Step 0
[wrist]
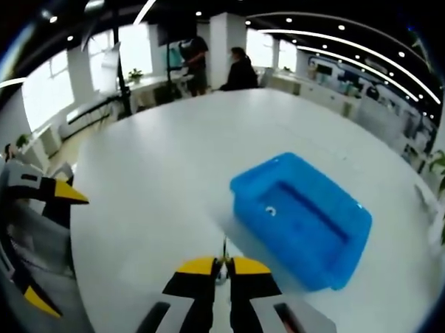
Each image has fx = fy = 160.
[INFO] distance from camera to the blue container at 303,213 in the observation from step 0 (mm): 197
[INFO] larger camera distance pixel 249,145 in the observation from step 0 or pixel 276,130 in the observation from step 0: pixel 276,130 in the observation from step 0
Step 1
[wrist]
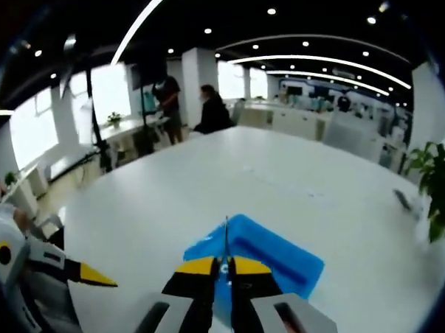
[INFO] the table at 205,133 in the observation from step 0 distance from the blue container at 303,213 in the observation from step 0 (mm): 292
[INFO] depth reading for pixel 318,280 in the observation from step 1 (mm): 167
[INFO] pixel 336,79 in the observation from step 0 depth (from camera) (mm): 2909
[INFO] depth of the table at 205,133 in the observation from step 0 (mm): 390
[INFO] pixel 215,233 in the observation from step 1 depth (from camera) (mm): 231
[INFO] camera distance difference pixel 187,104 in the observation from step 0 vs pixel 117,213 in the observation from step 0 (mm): 420
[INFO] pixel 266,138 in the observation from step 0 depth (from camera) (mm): 370
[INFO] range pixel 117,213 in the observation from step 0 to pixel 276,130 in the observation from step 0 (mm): 418
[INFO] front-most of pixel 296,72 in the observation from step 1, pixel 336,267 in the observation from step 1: pixel 336,267 in the observation from step 1
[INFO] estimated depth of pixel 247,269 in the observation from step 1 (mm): 77
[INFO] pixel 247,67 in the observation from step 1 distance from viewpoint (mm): 4584
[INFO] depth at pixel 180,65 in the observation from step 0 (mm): 1431
